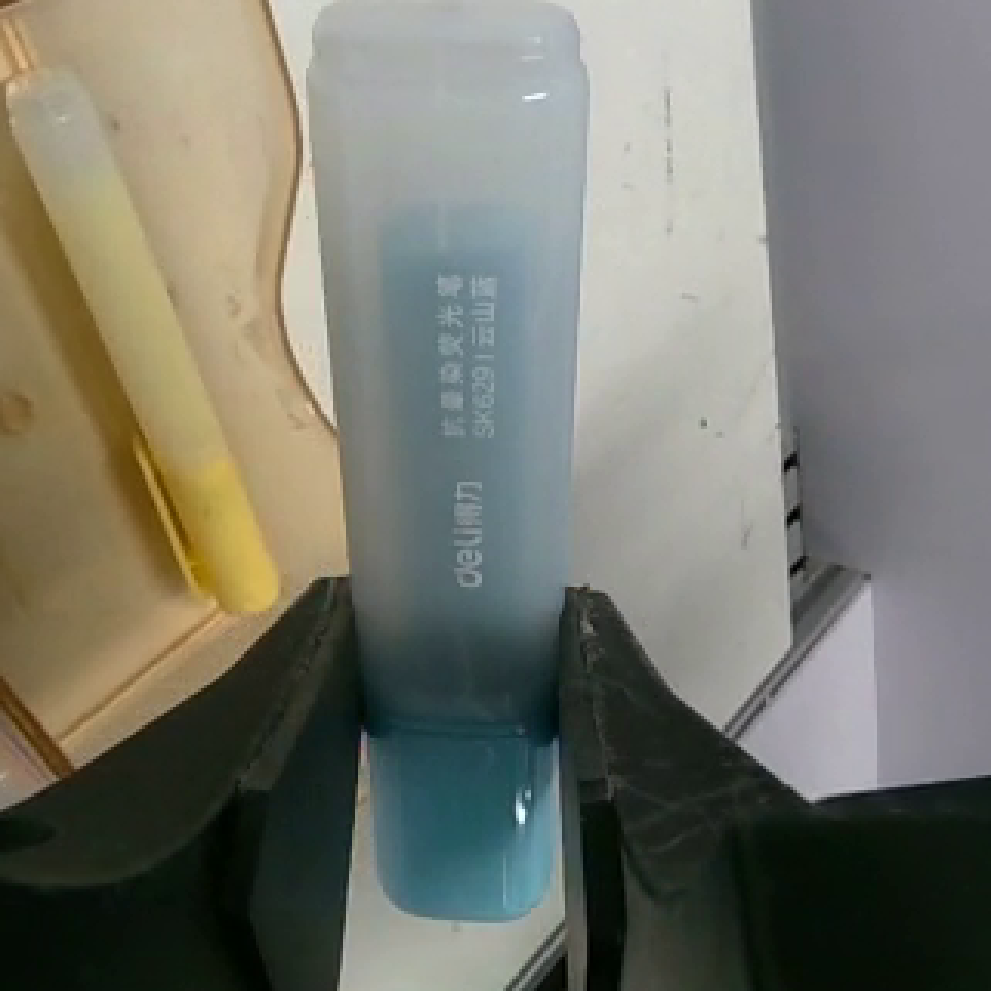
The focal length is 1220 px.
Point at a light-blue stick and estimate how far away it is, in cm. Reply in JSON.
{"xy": [446, 279], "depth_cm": 11.0}
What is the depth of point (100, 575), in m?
0.258
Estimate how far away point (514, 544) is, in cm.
12.6
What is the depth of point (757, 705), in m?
0.528
